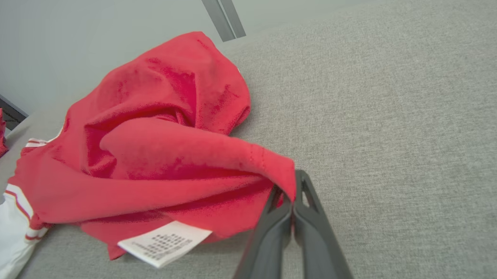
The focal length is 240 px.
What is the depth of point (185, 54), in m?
0.225
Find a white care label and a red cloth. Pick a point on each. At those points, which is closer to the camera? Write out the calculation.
White care label: at (162, 244), depth: about 10.5 cm
Red cloth: at (143, 166), depth: about 15.0 cm
Comparison: 10.5 < 15.0
Closer: white care label
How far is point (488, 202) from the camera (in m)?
0.130
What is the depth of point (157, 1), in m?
0.626
